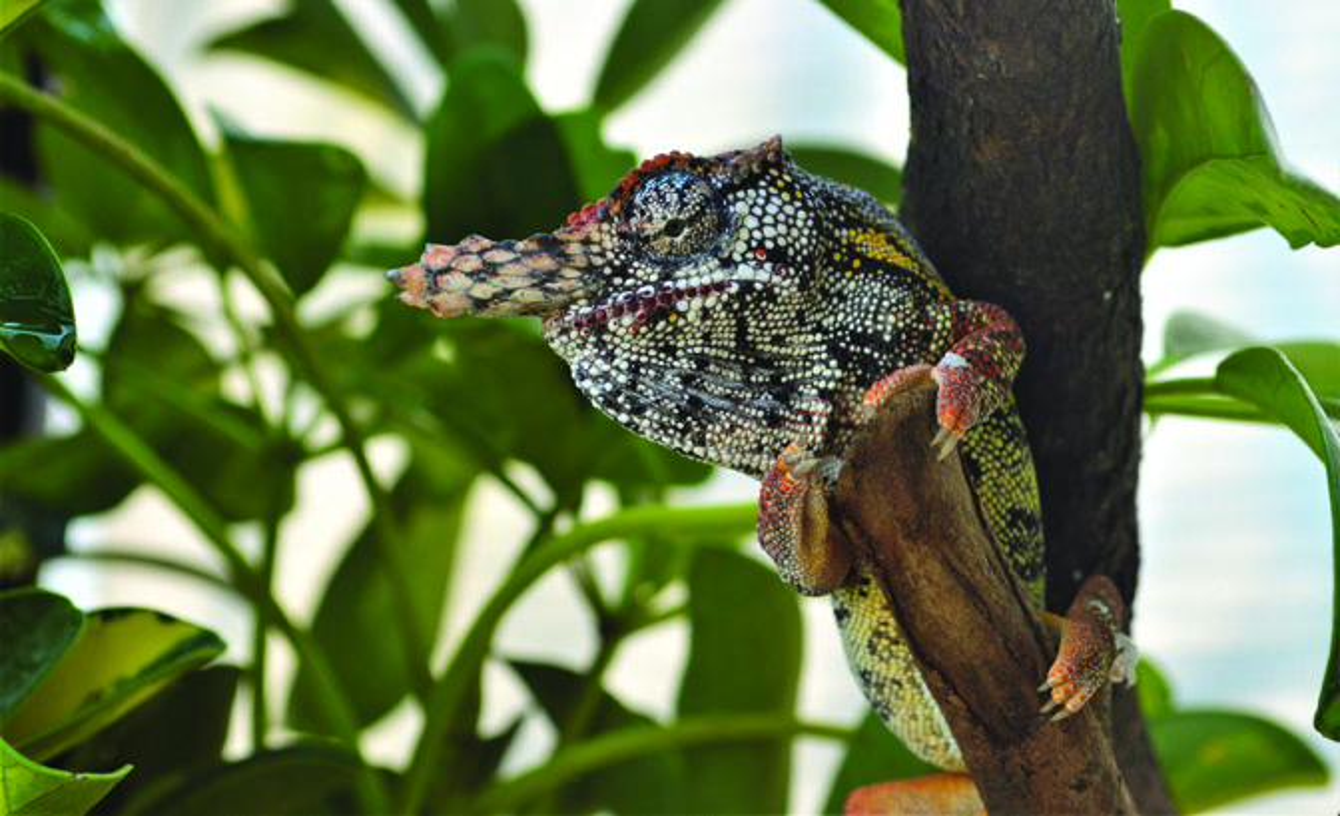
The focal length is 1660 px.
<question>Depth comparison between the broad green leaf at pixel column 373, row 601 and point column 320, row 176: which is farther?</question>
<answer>the broad green leaf at pixel column 373, row 601</answer>
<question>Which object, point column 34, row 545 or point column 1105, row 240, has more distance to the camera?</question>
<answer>point column 34, row 545</answer>
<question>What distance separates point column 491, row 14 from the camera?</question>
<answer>roughly 264 mm</answer>
